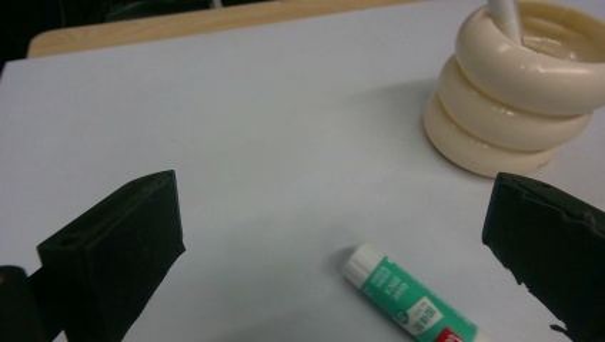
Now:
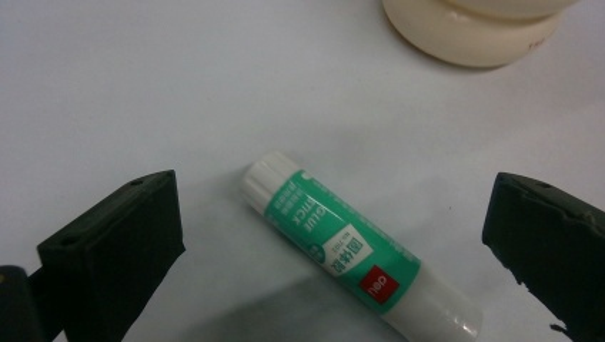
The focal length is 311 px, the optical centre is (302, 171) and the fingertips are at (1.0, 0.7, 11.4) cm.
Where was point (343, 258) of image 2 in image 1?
[422, 320]
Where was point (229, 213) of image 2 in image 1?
[331, 284]
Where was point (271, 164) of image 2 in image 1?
[367, 252]
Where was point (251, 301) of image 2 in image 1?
out of view
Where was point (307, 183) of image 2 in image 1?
[391, 266]
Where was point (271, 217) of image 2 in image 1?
[368, 289]
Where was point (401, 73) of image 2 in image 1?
[445, 182]
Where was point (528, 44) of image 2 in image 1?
[537, 165]
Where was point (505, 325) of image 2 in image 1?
out of view
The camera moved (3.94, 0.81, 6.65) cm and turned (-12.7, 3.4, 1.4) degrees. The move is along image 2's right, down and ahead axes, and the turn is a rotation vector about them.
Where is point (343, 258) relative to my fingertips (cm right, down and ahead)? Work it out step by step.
Match in image 1: (422, 320)
Lens distortion: small
With the camera's turn undone = (422, 320) rotated by (12.7, -3.4, -1.4) degrees = (396, 238)
Disparity in x = 396 - 343 = 53 px
Pixels from centre = 396 - 302 = 94 px
Depth = (focal length * move right - pixels from centre * move ahead) / disparity = (311 * 3.94 - 94 * 6.65) / 53 = (1225.34 - 625.1) / 53 = 600.24 / 53 = 11.3 cm
Right of the camera = (x - centre x) * depth / focal length = (343 - 302) * 11.3 / 311 = 1.5 cm
Down from the camera = (y - centre y) * depth / focal length = (258 - 171) * 11.3 / 311 = 3.2 cm
Offset = (right, down, depth) - fingertips = (1.5, 3.2, 11.3) - (1.0, 0.7, 11.4) = (0.5, 2.5, -0.1) cm
Would the fingertips close on that exact spot? no
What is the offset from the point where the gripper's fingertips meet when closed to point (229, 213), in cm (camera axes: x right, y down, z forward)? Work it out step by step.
Match in image 1: (331, 284)
Lens distortion: small
With the camera's turn undone = (331, 284) rotated by (12.7, -3.4, -1.4) degrees = (313, 210)
Disparity in x = 313 - 229 = 84 px
Pixels from centre = 313 - 302 = 11 px
Depth = (focal length * move right - pixels from centre * move ahead) / disparity = (311 * 3.94 - 11 * 6.65) / 84 = (1225.34 - 73.15) / 84 = 1152.19 / 84 = 13.7 cm
Right of the camera = (x - centre x) * depth / focal length = (229 - 302) * 13.7 / 311 = -3.2 cm
Down from the camera = (y - centre y) * depth / focal length = (213 - 171) * 13.7 / 311 = 1.9 cm
Offset = (right, down, depth) - fingertips = (-3.2, 1.9, 13.7) - (1.0, 0.7, 11.4) = (-4.2, 1.2, 2.3) cm
Would the fingertips close on that exact spot? no
